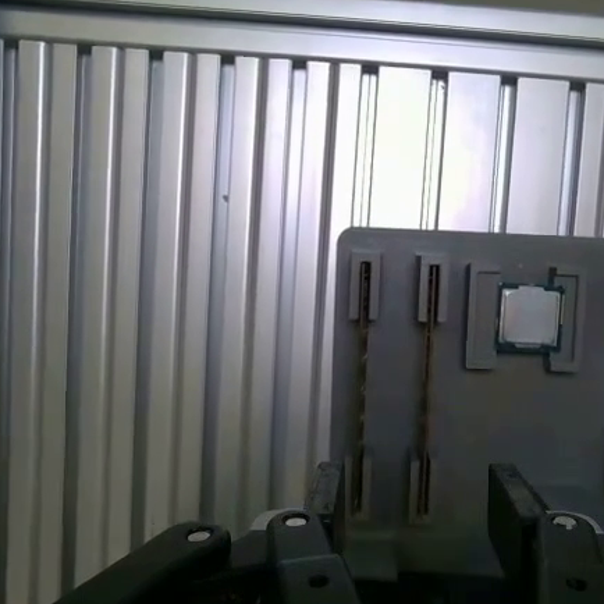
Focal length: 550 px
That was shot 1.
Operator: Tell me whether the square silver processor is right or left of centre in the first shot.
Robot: Right
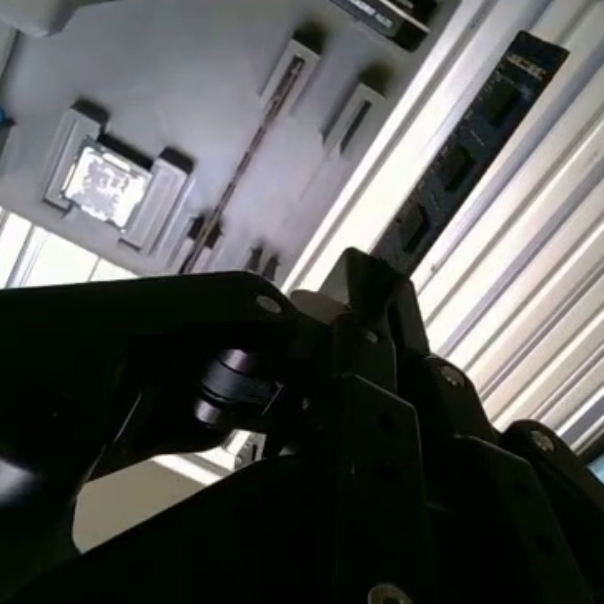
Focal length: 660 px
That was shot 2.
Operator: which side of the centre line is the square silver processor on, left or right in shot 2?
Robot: Left
